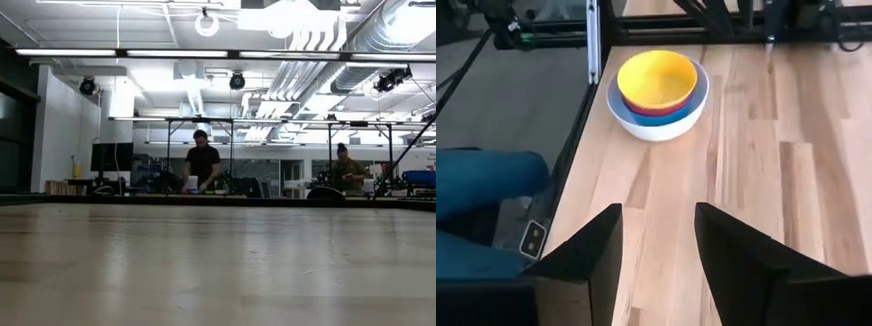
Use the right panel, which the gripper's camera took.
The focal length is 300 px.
Q: If I'm looking through this camera, how far away is pixel (736, 109) in inches?
A: 19.8
Q: Calculate the distance from pixel (736, 109) to the nested bowls at (656, 82). Use inches.
A: 5.7
Q: Depth of the nested bowls at (656, 82) from the viewer in inches?
A: 18.6
Q: camera to pixel (465, 97) longer than camera to pixel (556, 302)? Answer yes or no.
A: yes
Q: Next, the distance between pixel (468, 83) and pixel (465, 97). Use inches.
A: 5.6
Q: In terms of depth, which comes first from the camera: pixel (542, 75) or pixel (656, 207)?
A: pixel (656, 207)
Q: camera to pixel (468, 83) longer than camera to pixel (678, 115)? Answer yes or no.
A: yes
